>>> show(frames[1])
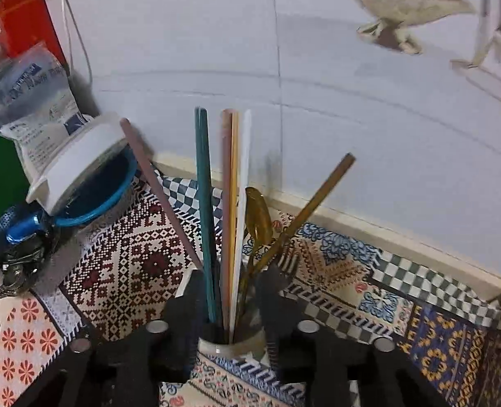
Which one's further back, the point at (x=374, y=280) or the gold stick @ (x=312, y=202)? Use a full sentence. Comparing the point at (x=374, y=280) with the gold stick @ (x=312, y=202), the object at greater depth is the point at (x=374, y=280).
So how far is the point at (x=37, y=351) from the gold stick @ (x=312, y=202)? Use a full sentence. The vector from the point at (x=37, y=351) to the gold stick @ (x=312, y=202) has a length of 398 mm.
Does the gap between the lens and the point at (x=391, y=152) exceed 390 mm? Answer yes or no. No
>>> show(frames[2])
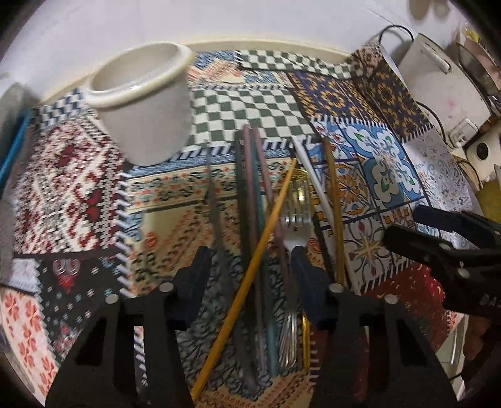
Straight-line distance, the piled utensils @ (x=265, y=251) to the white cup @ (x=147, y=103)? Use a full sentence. The white cup @ (x=147, y=103) lies at a distance from the piled utensils @ (x=265, y=251) of about 141 mm.
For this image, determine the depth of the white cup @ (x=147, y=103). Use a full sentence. Seen from the camera, the white cup @ (x=147, y=103) lies at a depth of 102 mm.
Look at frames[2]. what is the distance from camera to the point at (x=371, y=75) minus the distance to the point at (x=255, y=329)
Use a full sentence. Measured from the camera, the point at (x=371, y=75) sits behind the point at (x=255, y=329) by 105 mm.
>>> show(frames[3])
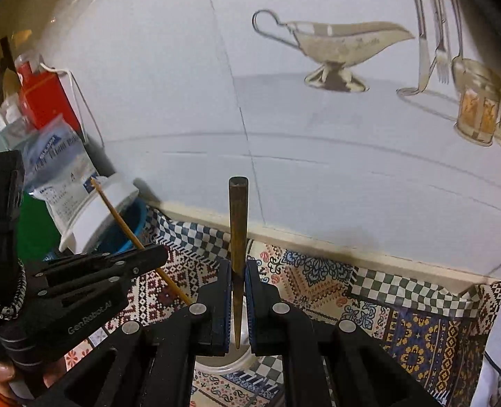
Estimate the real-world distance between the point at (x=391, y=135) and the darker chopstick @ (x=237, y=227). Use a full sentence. The Euclidean distance from the point at (x=391, y=135) to the darker chopstick @ (x=237, y=227) measures 165 mm.
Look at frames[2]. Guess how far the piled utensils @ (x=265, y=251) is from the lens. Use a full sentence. The piled utensils @ (x=265, y=251) have a depth from the camera of 150 mm.
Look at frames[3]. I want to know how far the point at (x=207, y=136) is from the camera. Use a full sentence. The point at (x=207, y=136) has a depth from the camera of 255 mm.
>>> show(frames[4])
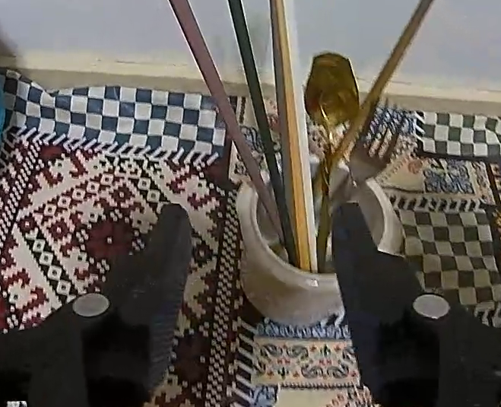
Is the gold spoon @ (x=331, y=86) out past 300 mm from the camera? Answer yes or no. No
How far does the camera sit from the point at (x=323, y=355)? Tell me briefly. The scene depth at the point at (x=323, y=355) is 318 mm.
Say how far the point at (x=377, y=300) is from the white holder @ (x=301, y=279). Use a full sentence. The distance of the point at (x=377, y=300) from the white holder @ (x=301, y=279) is about 163 mm.
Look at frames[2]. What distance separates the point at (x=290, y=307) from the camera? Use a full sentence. Measured from the camera, the point at (x=290, y=307) is 135 mm away.
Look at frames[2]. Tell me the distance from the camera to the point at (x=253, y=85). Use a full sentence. The estimated depth of the point at (x=253, y=85) from the camera is 233 mm.
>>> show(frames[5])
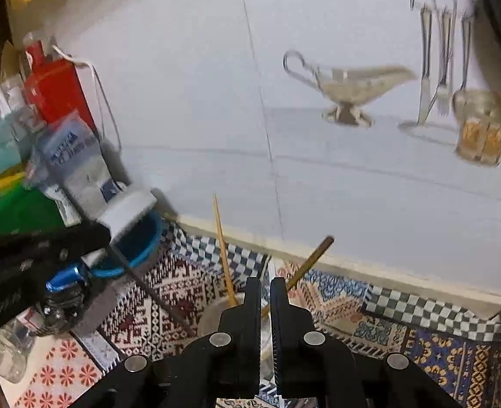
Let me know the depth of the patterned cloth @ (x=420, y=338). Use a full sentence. The distance between the lens and the patterned cloth @ (x=420, y=338) is 284 mm.
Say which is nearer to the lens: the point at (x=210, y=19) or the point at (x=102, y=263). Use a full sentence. Comparing the point at (x=210, y=19) with the point at (x=102, y=263), the nearer to the camera is the point at (x=210, y=19).
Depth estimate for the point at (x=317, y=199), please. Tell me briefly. The depth of the point at (x=317, y=199) is 341 mm.
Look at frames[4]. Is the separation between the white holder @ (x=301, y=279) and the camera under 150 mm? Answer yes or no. No
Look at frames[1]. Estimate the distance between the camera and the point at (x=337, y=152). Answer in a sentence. The distance between the camera and the point at (x=337, y=152) comes out to 251 mm.
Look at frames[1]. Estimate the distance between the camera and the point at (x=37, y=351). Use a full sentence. The distance from the camera to the point at (x=37, y=351) is 213 mm.
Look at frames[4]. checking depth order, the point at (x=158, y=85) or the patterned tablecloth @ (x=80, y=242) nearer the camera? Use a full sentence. Comparing the point at (x=158, y=85) with the patterned tablecloth @ (x=80, y=242), the nearer to the camera is the patterned tablecloth @ (x=80, y=242).
